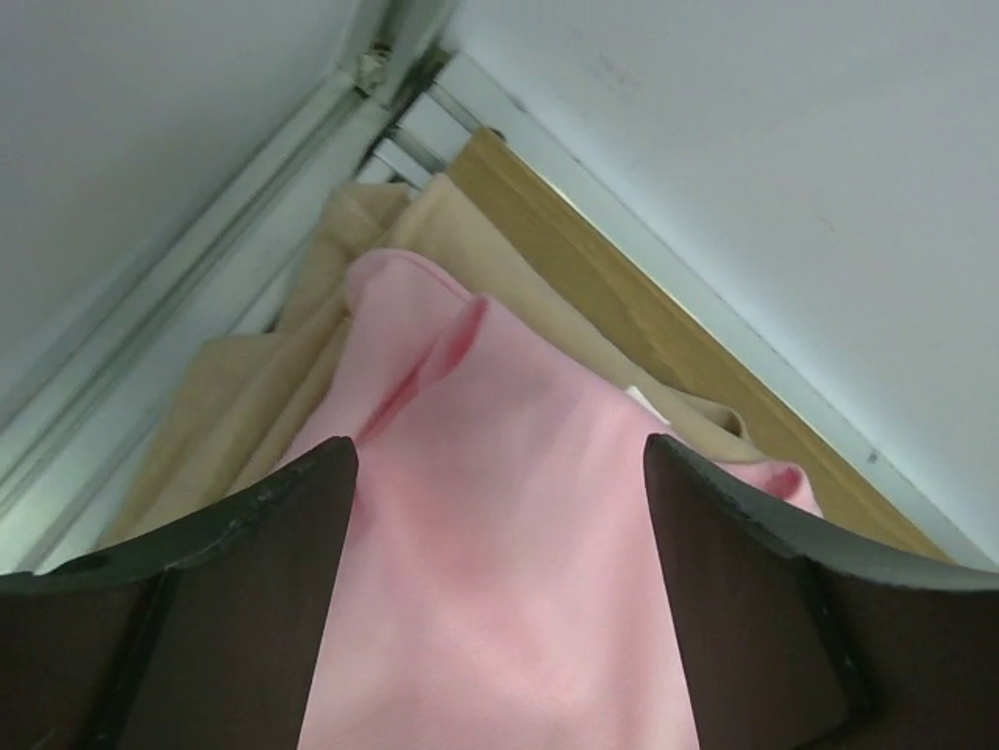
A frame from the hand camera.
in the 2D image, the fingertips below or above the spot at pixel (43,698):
above
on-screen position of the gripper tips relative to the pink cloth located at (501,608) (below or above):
above
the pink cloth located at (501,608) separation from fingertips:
71 mm
